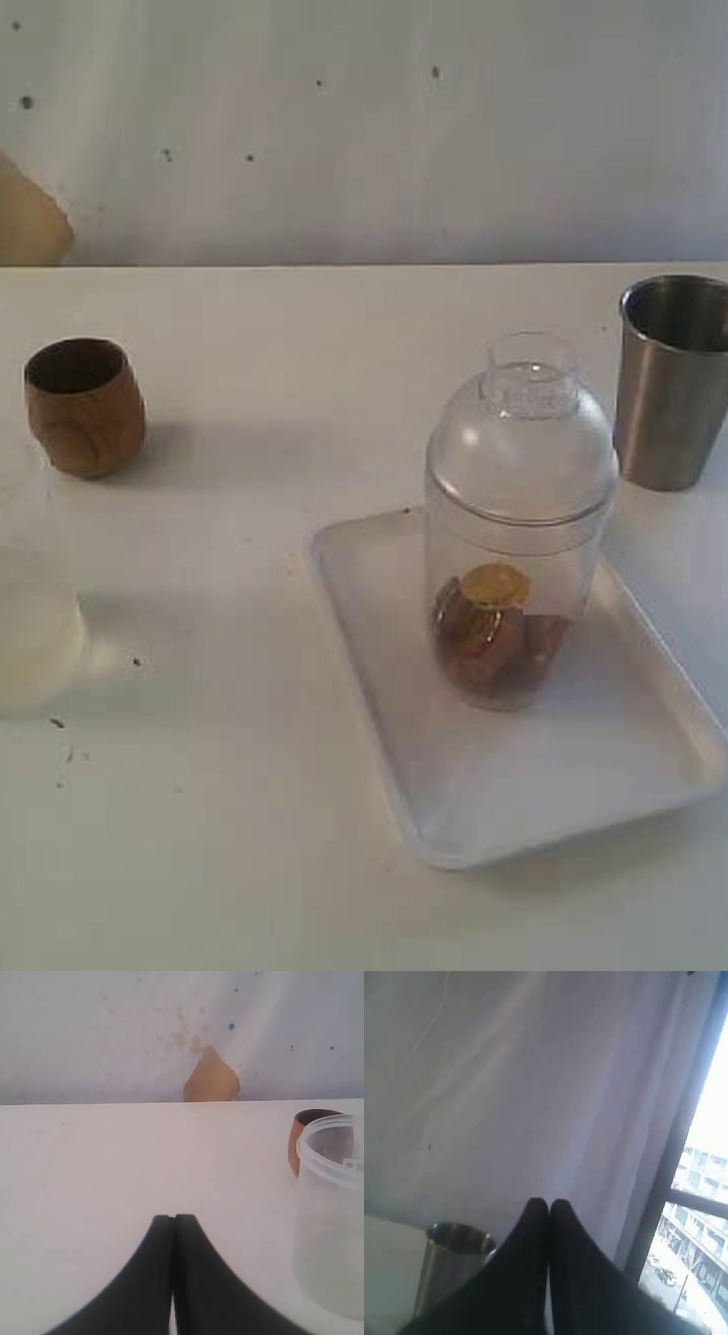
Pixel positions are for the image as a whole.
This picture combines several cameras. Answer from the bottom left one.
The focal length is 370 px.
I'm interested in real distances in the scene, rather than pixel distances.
The distance of the spot at (x=277, y=1180) from the spot at (x=317, y=1045) is about 0.36 m.
From the lens, the frosted cup at pixel (x=355, y=1214) is about 0.25 m away.
The distance between the camera and the spot at (x=191, y=1233) comes out to 0.10 m.
